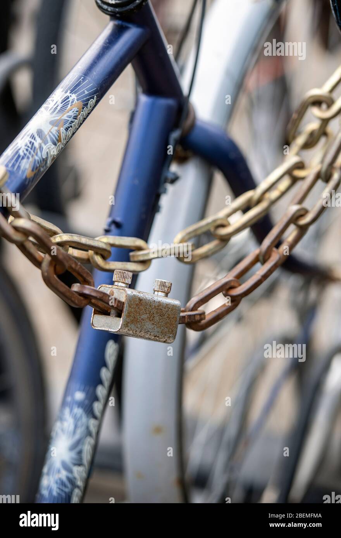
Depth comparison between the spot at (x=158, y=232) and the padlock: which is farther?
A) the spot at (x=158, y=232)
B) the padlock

A)

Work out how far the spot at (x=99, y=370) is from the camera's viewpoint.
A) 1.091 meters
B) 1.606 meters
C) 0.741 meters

C)

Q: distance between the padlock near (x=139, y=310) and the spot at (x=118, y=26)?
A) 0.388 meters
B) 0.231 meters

B)

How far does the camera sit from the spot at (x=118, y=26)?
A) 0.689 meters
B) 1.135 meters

A)

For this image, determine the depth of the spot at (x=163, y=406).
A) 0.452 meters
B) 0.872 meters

B)

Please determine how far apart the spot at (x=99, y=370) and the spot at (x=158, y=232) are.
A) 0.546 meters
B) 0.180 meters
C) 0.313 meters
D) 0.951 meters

B)

